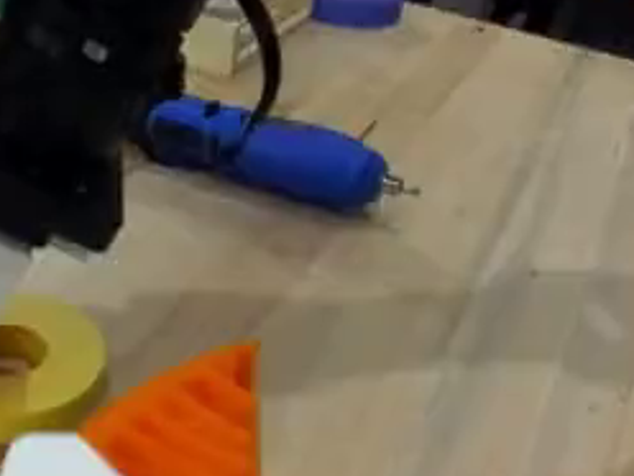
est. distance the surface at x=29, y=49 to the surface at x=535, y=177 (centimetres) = 45.7
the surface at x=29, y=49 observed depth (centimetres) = 29.0
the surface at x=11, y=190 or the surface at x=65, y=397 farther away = surface at x=65, y=397
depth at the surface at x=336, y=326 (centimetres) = 48.5
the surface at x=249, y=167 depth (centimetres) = 58.9
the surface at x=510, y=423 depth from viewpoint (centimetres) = 44.0
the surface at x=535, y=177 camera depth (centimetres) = 67.7
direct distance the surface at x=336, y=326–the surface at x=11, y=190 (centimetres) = 22.6
